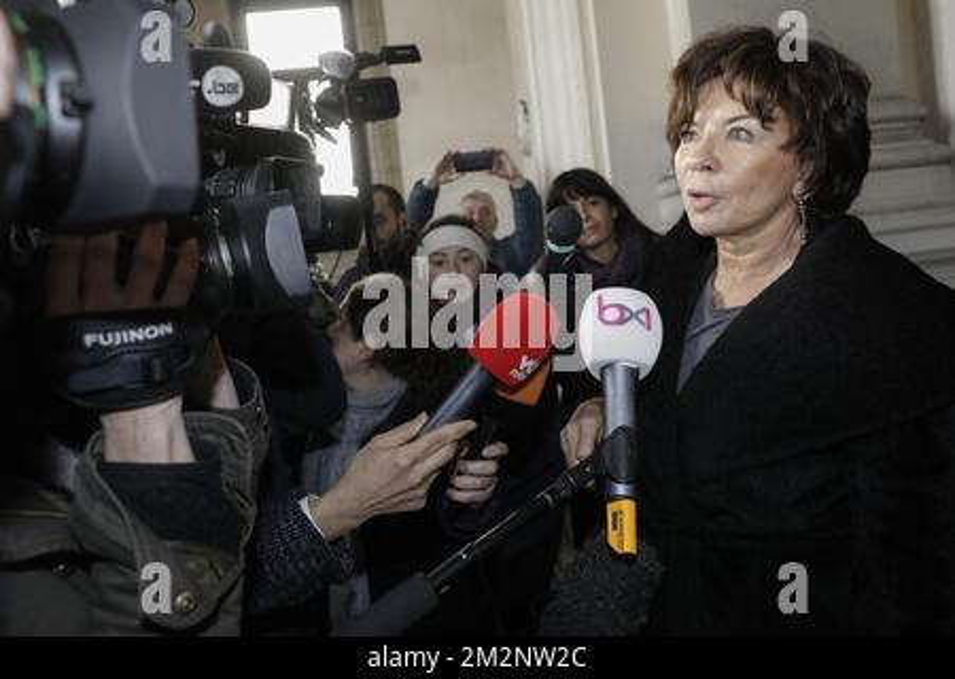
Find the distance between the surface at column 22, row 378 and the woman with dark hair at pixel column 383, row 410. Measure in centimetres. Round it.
109 centimetres
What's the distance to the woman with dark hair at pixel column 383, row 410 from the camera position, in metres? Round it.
2.53 metres
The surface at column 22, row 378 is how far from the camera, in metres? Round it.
1.49 metres
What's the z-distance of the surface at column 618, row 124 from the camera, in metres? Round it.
3.30 metres
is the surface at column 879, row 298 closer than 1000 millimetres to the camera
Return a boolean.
False
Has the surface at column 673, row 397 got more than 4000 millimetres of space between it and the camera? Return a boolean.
False
